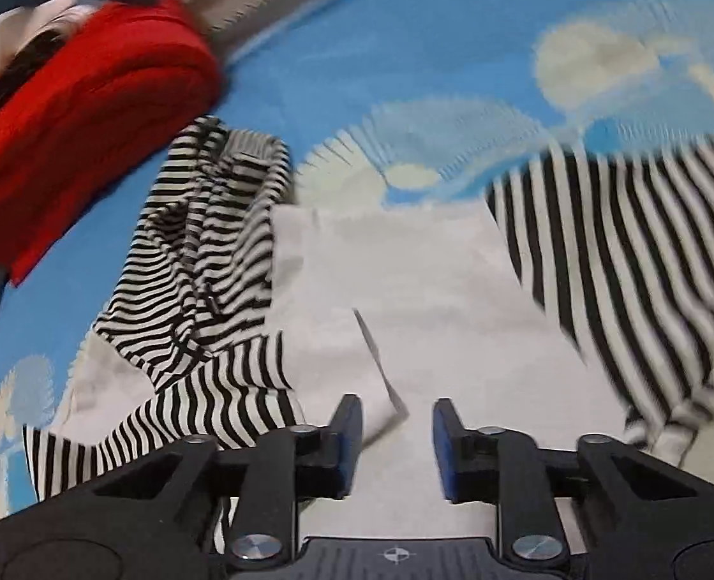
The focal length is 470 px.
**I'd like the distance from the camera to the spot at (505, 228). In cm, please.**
About 31.2 centimeters.

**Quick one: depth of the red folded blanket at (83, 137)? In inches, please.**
Around 26.2 inches.

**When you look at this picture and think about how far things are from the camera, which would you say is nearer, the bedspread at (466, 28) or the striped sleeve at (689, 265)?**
The striped sleeve is nearer the lens.

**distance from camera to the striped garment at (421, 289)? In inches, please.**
I'd estimate 13.0 inches.

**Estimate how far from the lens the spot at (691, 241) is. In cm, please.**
Its depth is about 24.6 centimeters.

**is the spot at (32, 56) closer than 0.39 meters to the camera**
No

